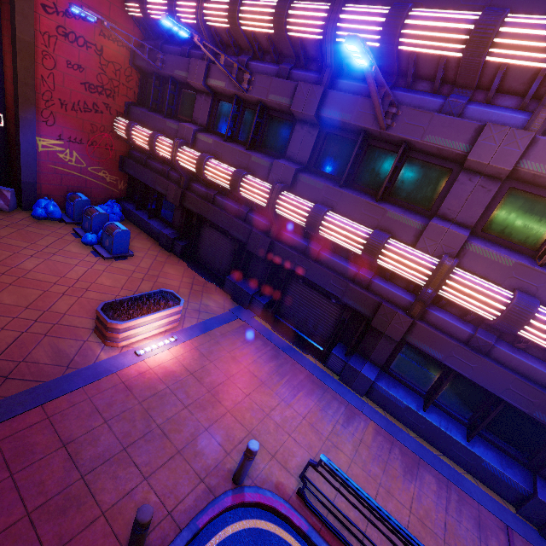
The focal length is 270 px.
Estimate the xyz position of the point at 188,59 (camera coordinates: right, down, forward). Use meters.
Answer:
(-3.24, -8.16, 10.43)

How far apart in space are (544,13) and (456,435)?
31.4 feet

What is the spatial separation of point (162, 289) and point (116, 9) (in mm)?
11844

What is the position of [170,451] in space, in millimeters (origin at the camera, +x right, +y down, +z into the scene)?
(-2006, 3488, 5328)

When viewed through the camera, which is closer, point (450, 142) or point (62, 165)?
point (450, 142)

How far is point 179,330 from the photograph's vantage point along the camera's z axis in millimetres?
8375

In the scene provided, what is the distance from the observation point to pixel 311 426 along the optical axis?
6898 millimetres

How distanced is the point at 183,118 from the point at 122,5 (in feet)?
15.6

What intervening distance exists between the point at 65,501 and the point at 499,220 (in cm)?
1022

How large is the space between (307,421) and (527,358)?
5.46m

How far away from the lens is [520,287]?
19.8ft

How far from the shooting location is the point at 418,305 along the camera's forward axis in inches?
288

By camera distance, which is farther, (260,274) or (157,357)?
(260,274)

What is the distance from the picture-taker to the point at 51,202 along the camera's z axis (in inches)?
459

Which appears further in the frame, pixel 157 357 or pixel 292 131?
pixel 292 131

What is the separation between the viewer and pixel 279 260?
31.2 feet

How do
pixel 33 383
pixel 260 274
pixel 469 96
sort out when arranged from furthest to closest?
pixel 260 274 → pixel 469 96 → pixel 33 383

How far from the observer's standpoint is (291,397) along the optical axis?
7508 mm

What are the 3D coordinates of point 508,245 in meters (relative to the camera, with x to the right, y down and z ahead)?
(5.56, -0.66, 6.46)

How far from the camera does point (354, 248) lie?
7504 mm

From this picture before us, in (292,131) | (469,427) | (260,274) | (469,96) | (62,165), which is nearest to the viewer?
(469,96)

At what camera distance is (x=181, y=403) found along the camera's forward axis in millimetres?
6285

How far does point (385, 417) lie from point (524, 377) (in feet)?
11.6
